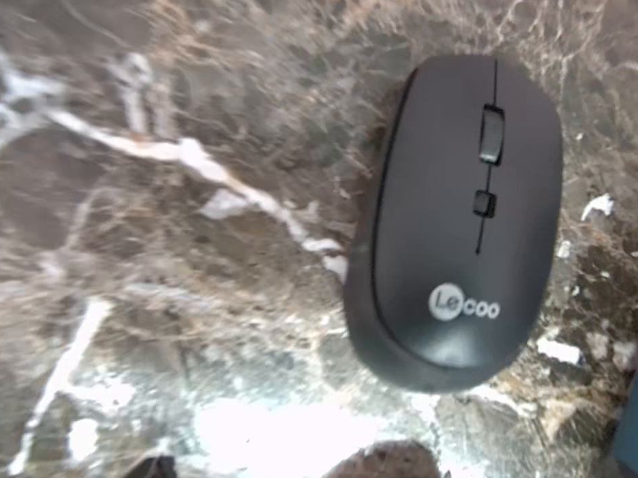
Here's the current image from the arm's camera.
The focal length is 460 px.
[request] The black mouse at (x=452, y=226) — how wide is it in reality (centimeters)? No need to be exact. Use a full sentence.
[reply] In reality, the black mouse at (x=452, y=226) is 6 cm wide.
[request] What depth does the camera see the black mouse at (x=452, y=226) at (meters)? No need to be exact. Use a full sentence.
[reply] Along the camera's viewing axis, the black mouse at (x=452, y=226) is 0.12 m out.
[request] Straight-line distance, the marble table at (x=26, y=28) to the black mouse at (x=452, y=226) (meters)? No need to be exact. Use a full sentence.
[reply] Measured point to point, the marble table at (x=26, y=28) and the black mouse at (x=452, y=226) are 0.13 m apart.
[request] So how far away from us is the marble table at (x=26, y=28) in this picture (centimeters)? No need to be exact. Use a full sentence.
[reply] Measured from the camera, the marble table at (x=26, y=28) is 12 cm away.
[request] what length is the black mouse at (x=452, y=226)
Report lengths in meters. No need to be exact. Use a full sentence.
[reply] Along its longest axis, the black mouse at (x=452, y=226) measures 0.09 m.
